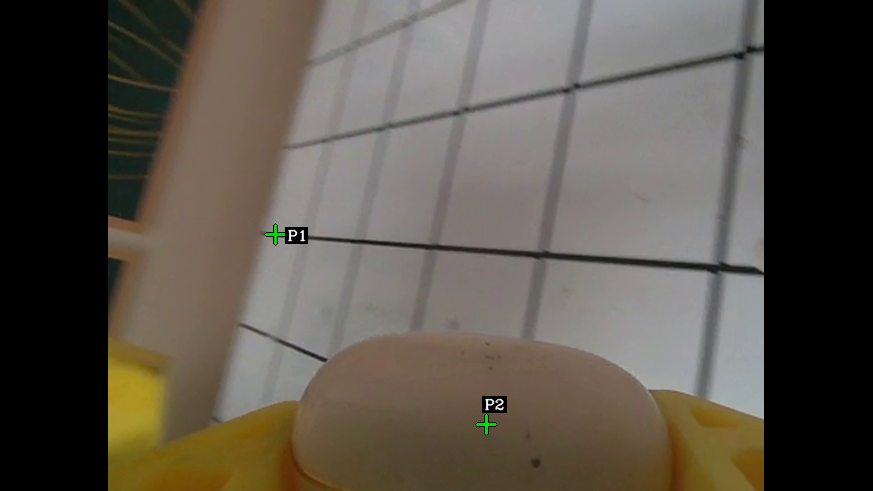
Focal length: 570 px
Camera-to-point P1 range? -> 23.9in
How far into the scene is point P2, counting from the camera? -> 2.8in
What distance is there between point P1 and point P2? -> 22.3in
